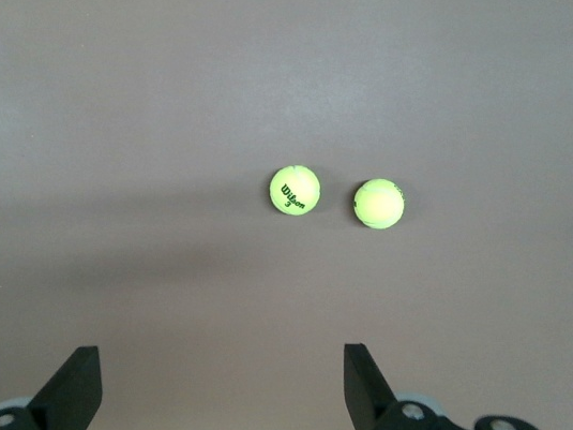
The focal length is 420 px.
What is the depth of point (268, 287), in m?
0.620
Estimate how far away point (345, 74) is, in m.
0.573
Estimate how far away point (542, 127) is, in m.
0.581
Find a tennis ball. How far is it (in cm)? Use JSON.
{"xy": [293, 189], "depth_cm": 53.6}
